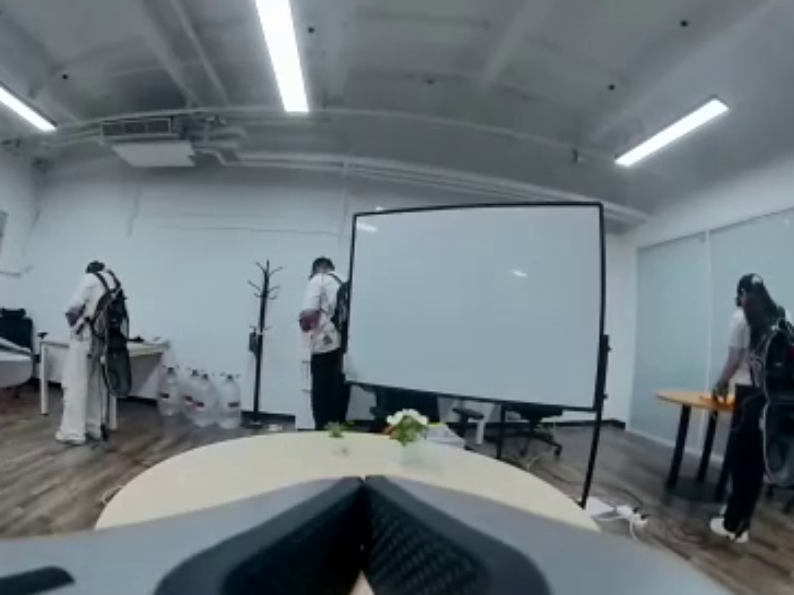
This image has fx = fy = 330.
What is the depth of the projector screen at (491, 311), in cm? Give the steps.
True span: about 116.7 cm
Endpoints: (351, 311), (604, 311)
Span in the image = 604 - 351 = 253 px
Depth = focal length * true span / span in the image = 330 * 116.7 / 253 = 152.2 cm
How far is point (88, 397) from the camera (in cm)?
233.1
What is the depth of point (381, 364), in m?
1.588
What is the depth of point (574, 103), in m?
3.038
